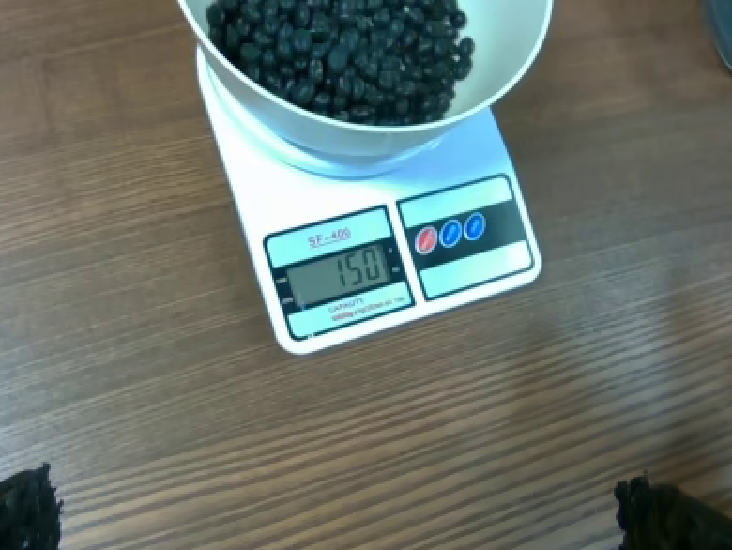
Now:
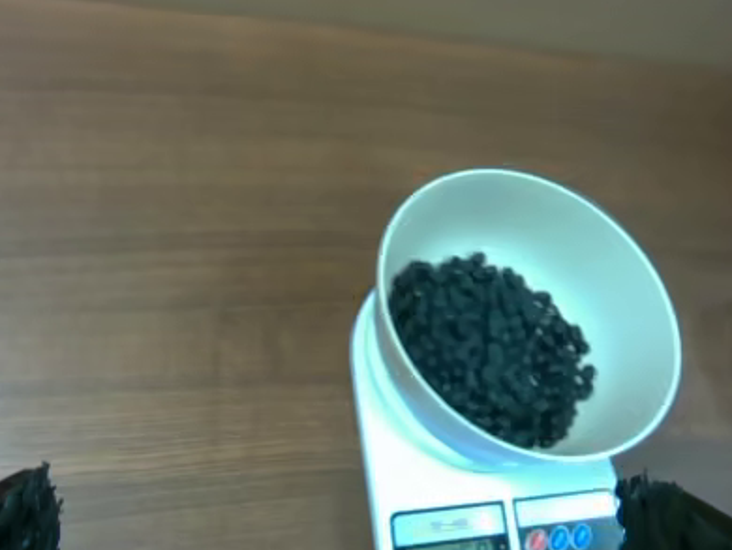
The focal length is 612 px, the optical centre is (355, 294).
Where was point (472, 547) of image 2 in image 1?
[357, 255]
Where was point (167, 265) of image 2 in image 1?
out of view
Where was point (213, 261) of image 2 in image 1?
[18, 2]
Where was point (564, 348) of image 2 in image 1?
[436, 23]
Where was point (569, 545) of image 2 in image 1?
[462, 236]
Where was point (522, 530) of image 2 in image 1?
[410, 230]
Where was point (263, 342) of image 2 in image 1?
[99, 86]
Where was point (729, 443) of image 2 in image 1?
[642, 110]
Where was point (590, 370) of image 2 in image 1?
[467, 43]
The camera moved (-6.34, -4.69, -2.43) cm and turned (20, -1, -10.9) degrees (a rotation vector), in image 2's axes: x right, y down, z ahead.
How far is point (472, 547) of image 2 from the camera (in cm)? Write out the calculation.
Same point in image 1: (357, 255)
Lens distortion: small
Corrected for the turn = (357, 255) rotated by (-20, 1, 10.9) degrees = (355, 474)
Parallax in x = 355 - 472 = -117 px
Pixels from centre = 355 - 355 = 0 px
Depth = (focal length · move right - pixels from centre · move ahead) / parallax = (612 · (-6.34) - 0 · (-2.43)) / (-117) = (-3880.08 - 0) / (-117) = -3880.08 / (-117) = 33.2 cm
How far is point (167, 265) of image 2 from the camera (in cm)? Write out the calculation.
Same point in image 1: out of view, so can't triangulate
Estimated depth ≈ 38.8 cm
